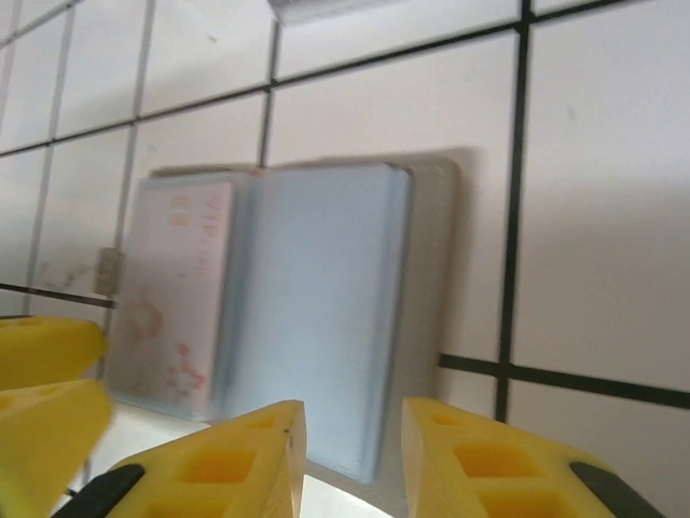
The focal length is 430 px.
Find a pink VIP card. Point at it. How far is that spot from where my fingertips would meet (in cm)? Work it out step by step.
Where the fingertips would meet: pixel (354, 420), depth: about 9.3 cm
Pink VIP card: pixel (162, 360), depth: about 17.5 cm
Forward = object depth - fingertip depth = 17.5 - 9.3 = 8.2 cm
Right of the fingertips: about -7.7 cm
Down from the fingertips: about 0.6 cm
Distance = sqrt(forward^2 + right^2 + down^2) = sqrt(8.2^2 + (-7.7)^2 + 0.6^2) = 11.3 cm
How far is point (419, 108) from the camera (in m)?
0.14
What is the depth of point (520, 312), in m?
0.12
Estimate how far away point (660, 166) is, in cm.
10.1
